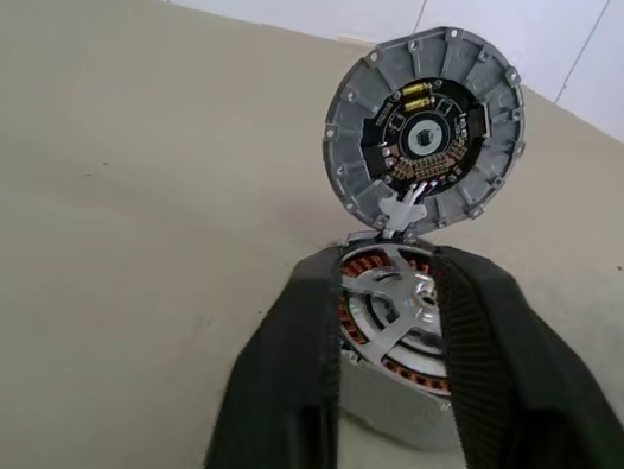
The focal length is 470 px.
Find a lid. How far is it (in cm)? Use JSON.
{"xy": [425, 134], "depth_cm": 20.4}
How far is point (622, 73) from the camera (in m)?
0.891
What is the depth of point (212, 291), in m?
0.182
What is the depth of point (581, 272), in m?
0.280
